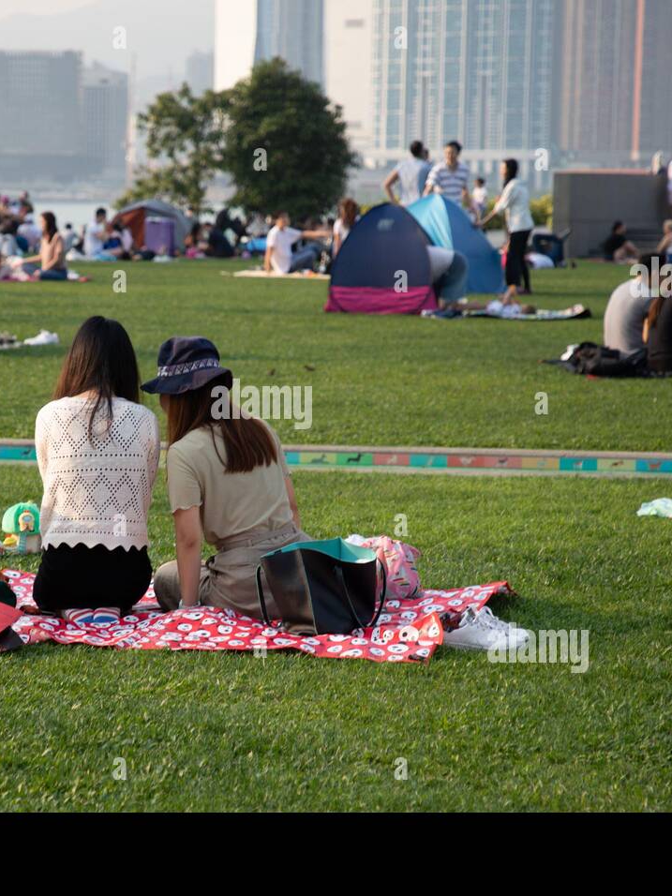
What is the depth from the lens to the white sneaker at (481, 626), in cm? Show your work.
Edges: (445, 633), (528, 641)
Actual size across the line of sight ≈ 31.4 cm
Apparent size = √((528 - 445)² + (641 - 633)²) = 83 px
Focal length ≈ 1410 px
Depth = focal length × actual size / apparent size = 1410 × 31.4 / 83 = 533.4 cm
